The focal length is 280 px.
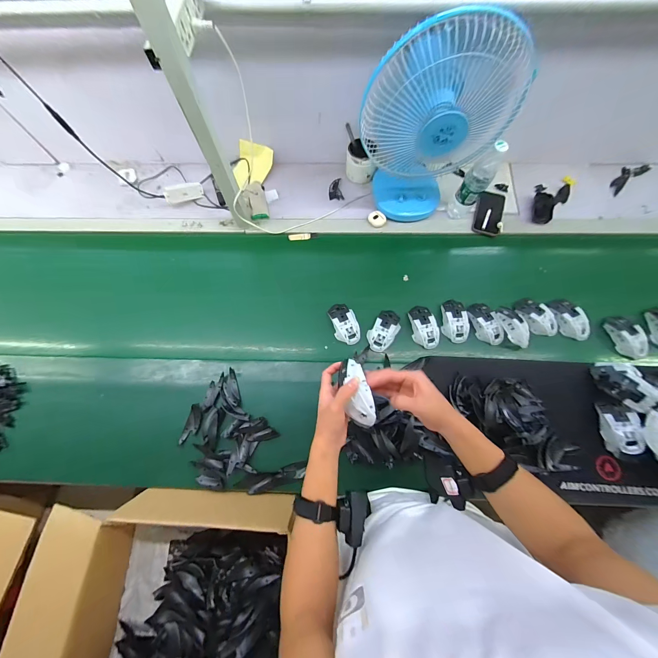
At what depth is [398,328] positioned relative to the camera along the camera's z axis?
2.431 ft

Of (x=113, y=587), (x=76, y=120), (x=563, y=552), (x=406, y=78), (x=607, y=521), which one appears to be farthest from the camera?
(x=76, y=120)

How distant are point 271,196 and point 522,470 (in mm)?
945

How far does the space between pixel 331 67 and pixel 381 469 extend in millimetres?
954

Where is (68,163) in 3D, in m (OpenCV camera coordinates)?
(-0.925, -0.589, 1.000)

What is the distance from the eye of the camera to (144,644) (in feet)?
1.899

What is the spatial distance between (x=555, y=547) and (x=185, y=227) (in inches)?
43.21

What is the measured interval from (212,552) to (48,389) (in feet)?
1.934

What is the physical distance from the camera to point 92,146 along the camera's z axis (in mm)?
932

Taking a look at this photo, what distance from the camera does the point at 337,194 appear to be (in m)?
0.910

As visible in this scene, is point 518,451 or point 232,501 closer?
point 518,451

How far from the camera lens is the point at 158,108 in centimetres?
87.5

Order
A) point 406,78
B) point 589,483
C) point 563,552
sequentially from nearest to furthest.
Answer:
point 563,552 < point 406,78 < point 589,483

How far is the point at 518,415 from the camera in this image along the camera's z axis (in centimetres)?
64.4

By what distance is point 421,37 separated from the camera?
0.477m

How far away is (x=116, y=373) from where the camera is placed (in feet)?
2.476

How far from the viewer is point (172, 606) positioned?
1.891 ft

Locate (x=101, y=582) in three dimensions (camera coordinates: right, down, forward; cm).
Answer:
(-42.8, 47.6, 52.9)

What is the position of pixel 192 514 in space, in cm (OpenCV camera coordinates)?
(-32.3, 43.9, 66.7)

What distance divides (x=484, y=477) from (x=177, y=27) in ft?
2.972

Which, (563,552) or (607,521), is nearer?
(563,552)

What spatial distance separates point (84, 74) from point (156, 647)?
140.4 centimetres

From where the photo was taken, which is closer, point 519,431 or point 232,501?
point 519,431
